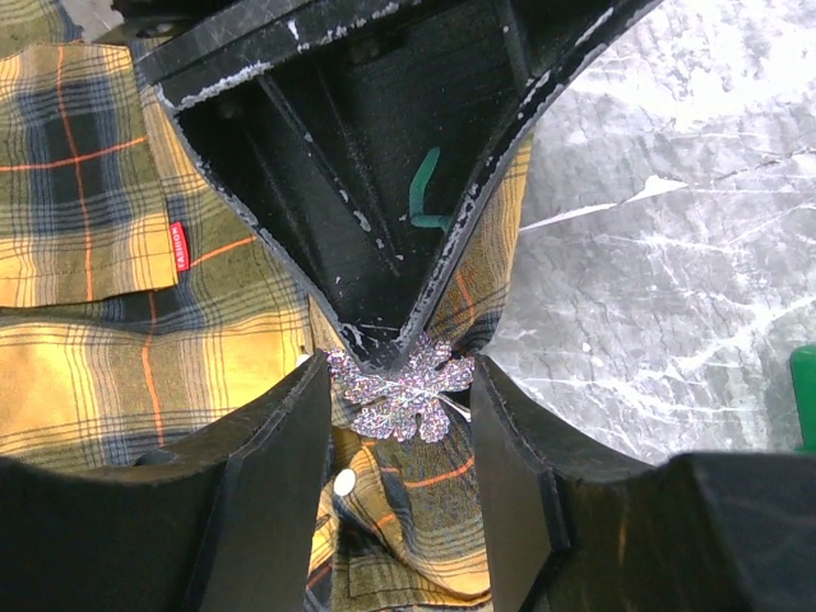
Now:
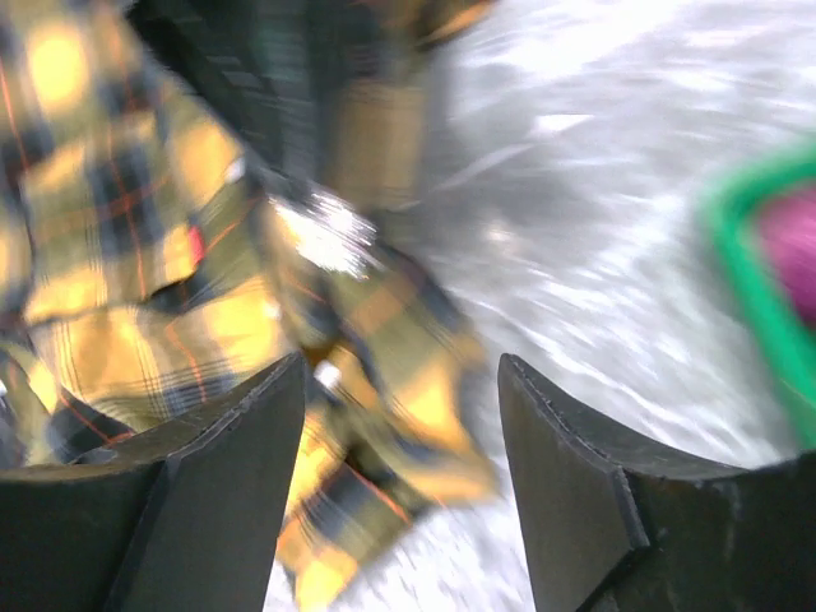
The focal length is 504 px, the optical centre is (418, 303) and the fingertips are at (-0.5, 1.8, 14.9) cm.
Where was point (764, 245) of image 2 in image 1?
out of view
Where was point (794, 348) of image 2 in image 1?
out of view
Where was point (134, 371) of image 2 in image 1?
[65, 409]
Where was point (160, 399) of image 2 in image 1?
[97, 451]
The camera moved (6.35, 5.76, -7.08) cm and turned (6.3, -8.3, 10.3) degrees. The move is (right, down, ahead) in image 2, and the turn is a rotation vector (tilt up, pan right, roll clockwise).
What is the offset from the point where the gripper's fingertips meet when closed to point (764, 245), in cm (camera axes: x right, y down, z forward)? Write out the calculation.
Match in image 1: out of view, so can't triangulate
Estimated depth ≈ 24.5 cm
Right of the camera ≈ 17.1 cm
Down from the camera ≈ -2.8 cm
Offset = (right, down, depth) - fingertips = (17.1, -2.8, 24.5) - (-0.5, 1.8, 14.9) = (17.6, -4.6, 9.6) cm
Between the fingers? no
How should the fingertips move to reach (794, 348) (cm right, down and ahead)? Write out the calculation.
Match in image 1: out of view, so can't triangulate
Estimated depth ≈ 23.3 cm
Right of the camera ≈ 17.7 cm
Down from the camera ≈ 2.1 cm
Offset = (right, down, depth) - fingertips = (17.7, 2.1, 23.3) - (-0.5, 1.8, 14.9) = (18.2, 0.3, 8.4) cm
Between the fingers? no
